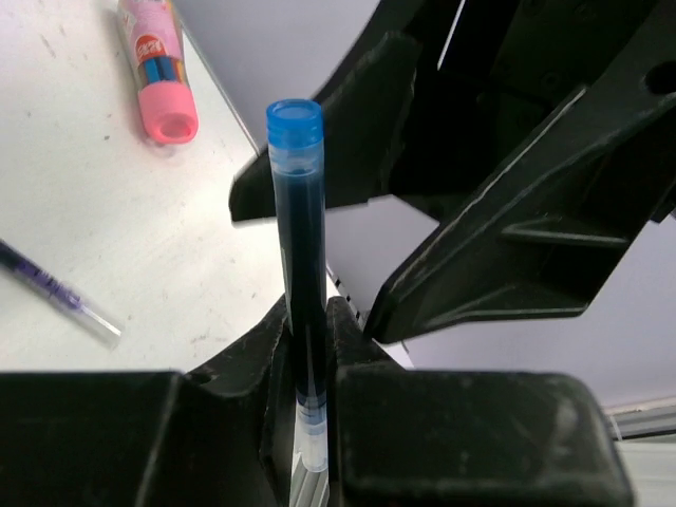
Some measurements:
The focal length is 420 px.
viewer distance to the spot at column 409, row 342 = 0.653 m.
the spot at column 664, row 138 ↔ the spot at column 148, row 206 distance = 0.303 m.
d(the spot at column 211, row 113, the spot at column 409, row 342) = 0.438 m.
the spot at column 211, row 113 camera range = 0.428 m.
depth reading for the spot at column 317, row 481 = 0.364 m.
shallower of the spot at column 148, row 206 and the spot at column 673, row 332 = The spot at column 148, row 206.
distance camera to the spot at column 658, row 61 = 0.087 m.
